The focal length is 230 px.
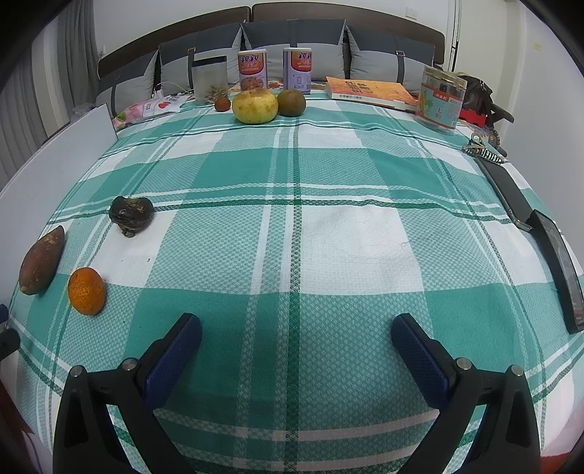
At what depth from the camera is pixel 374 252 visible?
0.455 ft

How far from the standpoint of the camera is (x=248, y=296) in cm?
12.0

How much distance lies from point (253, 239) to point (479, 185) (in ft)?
0.891

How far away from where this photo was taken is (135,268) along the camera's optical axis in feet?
0.430

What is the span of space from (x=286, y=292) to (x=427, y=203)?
145mm

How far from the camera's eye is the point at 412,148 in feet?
0.798

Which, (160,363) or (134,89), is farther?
(134,89)

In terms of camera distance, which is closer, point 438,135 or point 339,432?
point 339,432

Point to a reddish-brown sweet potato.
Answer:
(40, 260)

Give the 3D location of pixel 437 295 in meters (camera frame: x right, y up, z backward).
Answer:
(0.088, -0.028, -0.117)

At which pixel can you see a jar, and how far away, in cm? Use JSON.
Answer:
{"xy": [442, 100], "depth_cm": 27.2}

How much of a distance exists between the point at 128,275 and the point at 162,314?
48 millimetres

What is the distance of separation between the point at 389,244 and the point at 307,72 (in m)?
0.456

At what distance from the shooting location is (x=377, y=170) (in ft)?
0.661

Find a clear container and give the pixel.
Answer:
(210, 80)

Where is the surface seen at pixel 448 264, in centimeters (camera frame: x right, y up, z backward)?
(10.7, -1.0, -13.1)

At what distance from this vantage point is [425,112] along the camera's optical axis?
0.314m

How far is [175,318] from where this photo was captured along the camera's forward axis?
110mm

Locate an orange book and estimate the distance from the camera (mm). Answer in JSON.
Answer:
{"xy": [370, 91], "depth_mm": 392}

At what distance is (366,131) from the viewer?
0.271 meters

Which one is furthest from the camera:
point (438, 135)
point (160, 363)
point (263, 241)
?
point (438, 135)

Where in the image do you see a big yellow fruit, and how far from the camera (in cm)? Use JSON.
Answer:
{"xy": [254, 100], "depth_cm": 25.5}

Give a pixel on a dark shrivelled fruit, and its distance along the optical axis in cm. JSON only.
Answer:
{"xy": [130, 213], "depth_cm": 13.8}
